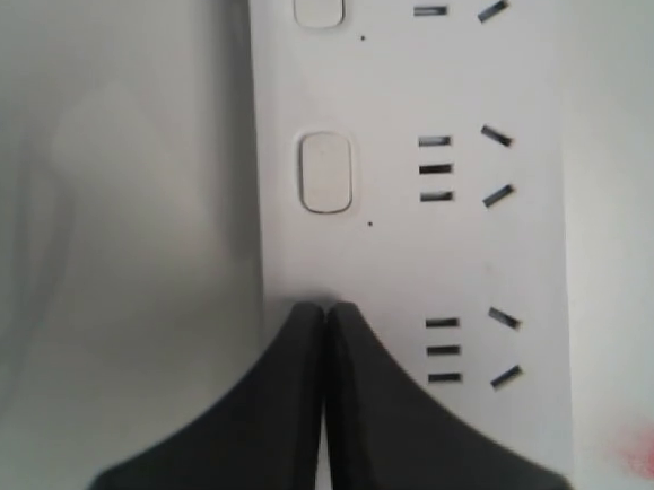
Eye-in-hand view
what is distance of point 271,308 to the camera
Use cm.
12.8

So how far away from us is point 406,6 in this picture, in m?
0.125

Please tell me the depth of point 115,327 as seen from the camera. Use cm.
15.4

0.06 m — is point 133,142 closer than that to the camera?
No

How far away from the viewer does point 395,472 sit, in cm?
5.8

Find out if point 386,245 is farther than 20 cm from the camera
No

